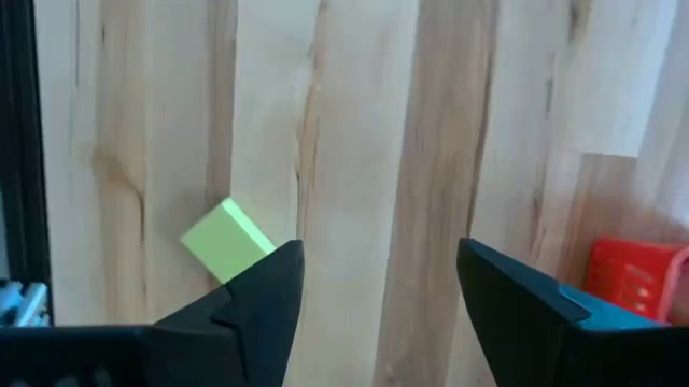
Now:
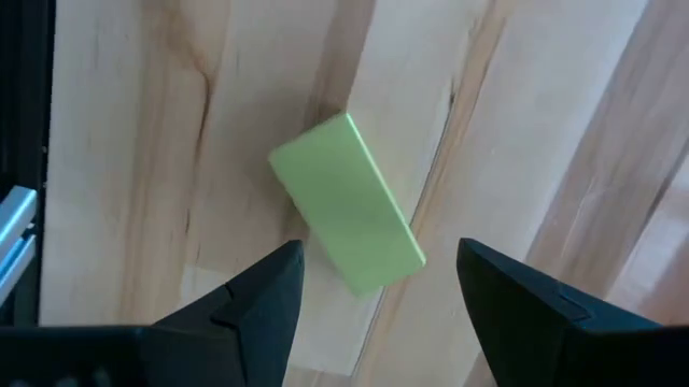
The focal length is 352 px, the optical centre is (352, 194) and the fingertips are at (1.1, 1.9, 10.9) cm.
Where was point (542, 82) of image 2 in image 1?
[356, 152]
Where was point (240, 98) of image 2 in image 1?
[162, 201]
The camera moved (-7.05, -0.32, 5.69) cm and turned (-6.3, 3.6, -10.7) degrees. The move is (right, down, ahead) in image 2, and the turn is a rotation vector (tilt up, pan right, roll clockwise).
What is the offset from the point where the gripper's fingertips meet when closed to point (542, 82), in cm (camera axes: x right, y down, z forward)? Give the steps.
Same point in image 1: (356, 152)
Lens distortion: small
With the camera's turn undone = (356, 152) rotated by (6.3, -3.6, 10.7) degrees = (345, 112)
Parallax in x = 345 - 542 = -197 px
Pixels from centre = 345 - 352 = -7 px
Depth = (focal length * move right - pixels from centre * move ahead) / parallax = (352 * (-7.05) - (-7) * 5.69) / (-197) = (-2481.6 - (-39.83)) / (-197) = -2441.77 / (-197) = 12.4 cm
Right of the camera = (x - centre x) * depth / focal length = (542 - 352) * 12.4 / 352 = 6.7 cm
Down from the camera = (y - centre y) * depth / focal length = (82 - 194) * 12.4 / 352 = -3.9 cm
Offset = (right, down, depth) - fingertips = (6.7, -3.9, 12.4) - (1.1, 1.9, 10.9) = (5.6, -5.8, 1.5) cm
If I closed now, would that point be between the fingertips? no
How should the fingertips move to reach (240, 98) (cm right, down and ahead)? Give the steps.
Same point in image 1: (162, 201)
Lens distortion: small
With the camera's turn undone = (162, 201) rotated by (6.3, -3.6, 10.7) degrees = (136, 123)
Parallax in x = 136 - 240 = -104 px
Pixels from centre = 136 - 352 = -216 px
Depth = (focal length * move right - pixels from centre * move ahead) / parallax = (352 * (-7.05) - (-216) * 5.69) / (-104) = (-2481.6 - (-1229.04)) / (-104) = -1252.56 / (-104) = 12.0 cm
Right of the camera = (x - centre x) * depth / focal length = (240 - 352) * 12.0 / 352 = -3.8 cm
Down from the camera = (y - centre y) * depth / focal length = (98 - 194) * 12.0 / 352 = -3.3 cm
Offset = (right, down, depth) - fingertips = (-3.8, -3.3, 12.0) - (1.1, 1.9, 10.9) = (-4.9, -5.2, 1.1) cm
If I closed now, would that point be between the fingertips? no
